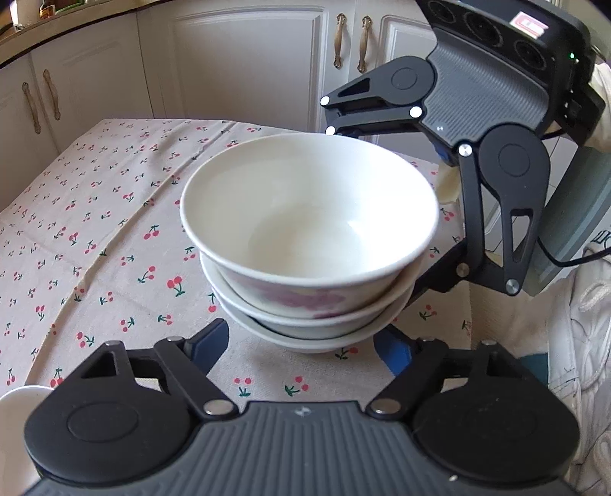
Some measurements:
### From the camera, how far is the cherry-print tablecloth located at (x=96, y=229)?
Approximately 22.9 centimetres.

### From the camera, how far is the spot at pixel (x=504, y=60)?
Approximately 9.2 centimetres.

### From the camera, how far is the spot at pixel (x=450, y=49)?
Approximately 12.1 centimetres.

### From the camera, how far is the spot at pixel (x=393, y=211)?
Approximately 13.8 centimetres.

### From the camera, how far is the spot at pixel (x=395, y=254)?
Approximately 13.0 centimetres.

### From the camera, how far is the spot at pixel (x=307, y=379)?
Approximately 15.6 centimetres.

